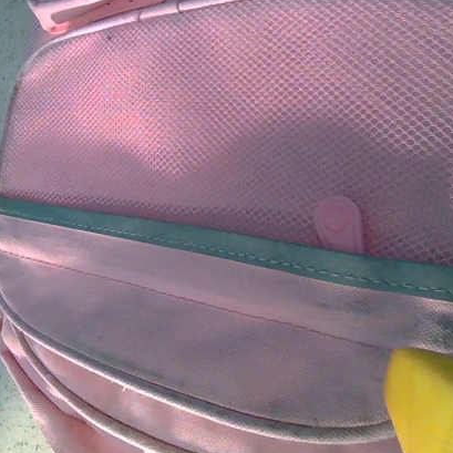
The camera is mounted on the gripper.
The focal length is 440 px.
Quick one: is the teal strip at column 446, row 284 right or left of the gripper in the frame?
Right
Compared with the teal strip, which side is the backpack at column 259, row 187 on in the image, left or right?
Left
